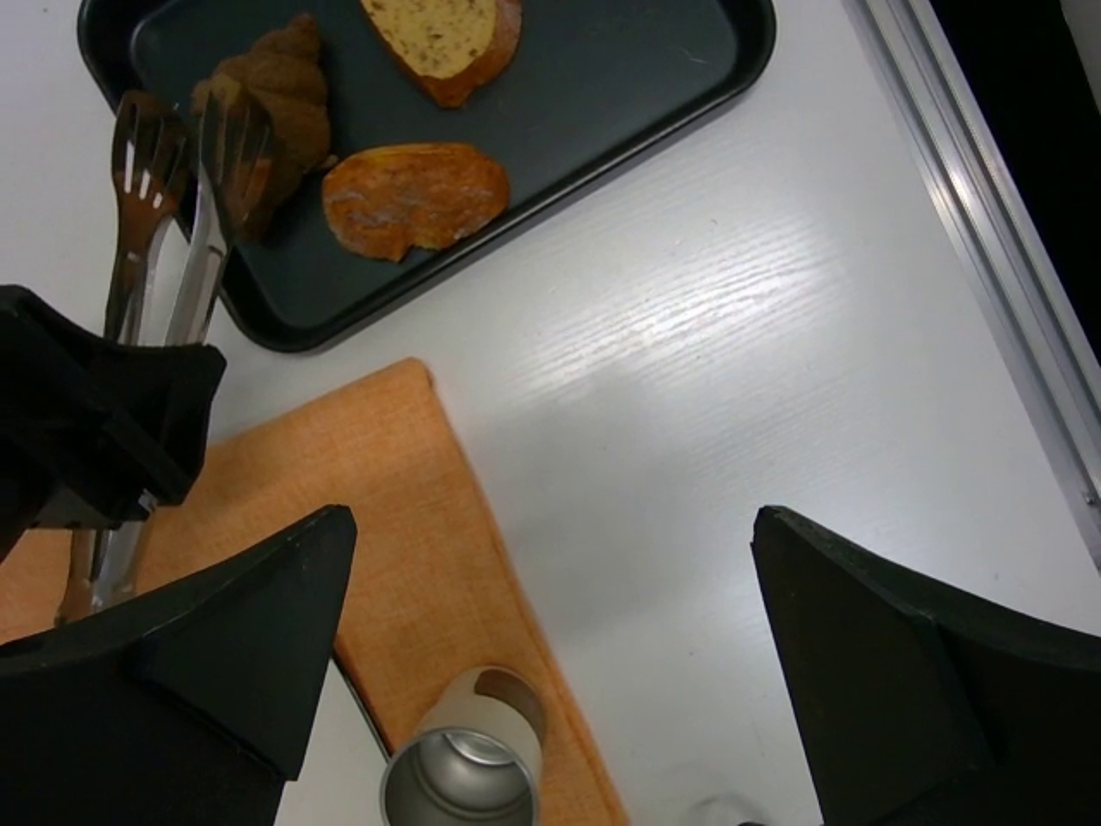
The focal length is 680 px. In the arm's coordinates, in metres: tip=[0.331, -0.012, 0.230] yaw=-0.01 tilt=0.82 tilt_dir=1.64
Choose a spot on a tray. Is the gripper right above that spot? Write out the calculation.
Tray: pixel (609, 76)
Where the gripper would land: (594, 442)
Error right in the picture: about 0.011 m
Error up in the picture: about 0.209 m
Picture right, in the arm's axes = (cos(yaw), sin(yaw)) = (cos(-0.01), sin(-0.01)) = (1.000, -0.010)
Picture up, in the arm's axes = (-sin(yaw), cos(yaw)) = (0.010, 1.000)
Move = error right * picture right + error up * picture up = 0.011 * (1.000, -0.010) + 0.209 * (0.010, 1.000) = (0.013, 0.209) m
New position = tip + move = (0.331, -0.012) + (0.013, 0.209) = (0.344, 0.197) m
Length of the move = sqrt(0.013^2 + 0.209^2) = 0.209 m
Lined up (within 0.02 m)? 0.209 >= 0.02, so no
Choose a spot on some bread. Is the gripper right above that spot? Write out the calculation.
Bread: pixel (391, 198)
Where the gripper would land: (594, 442)
Error right in the picture: about -0.107 m
Error up in the picture: about 0.135 m
Picture right, in the arm's axes = (cos(yaw), sin(yaw)) = (cos(-0.01), sin(-0.01)) = (1.000, -0.010)
Picture up, in the arm's axes = (-sin(yaw), cos(yaw)) = (0.010, 1.000)
Move = error right * picture right + error up * picture up = -0.107 * (1.000, -0.010) + 0.135 * (0.010, 1.000) = (-0.106, 0.136) m
New position = tip + move = (0.331, -0.012) + (-0.106, 0.136) = (0.225, 0.124) m
Length of the move = sqrt((-0.106)^2 + 0.136^2) = 0.172 m
Lined up (within 0.02 m)? 0.172 >= 0.02, so no
